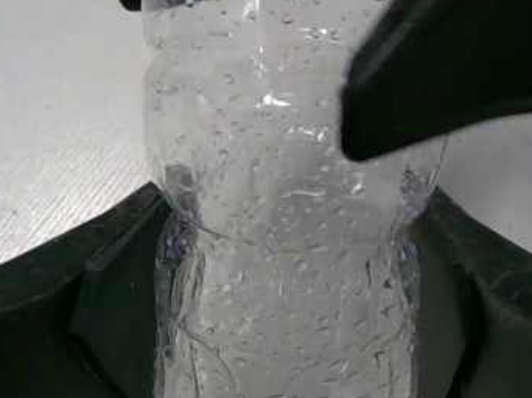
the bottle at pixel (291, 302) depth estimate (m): 0.123
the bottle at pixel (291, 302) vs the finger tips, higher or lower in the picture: lower
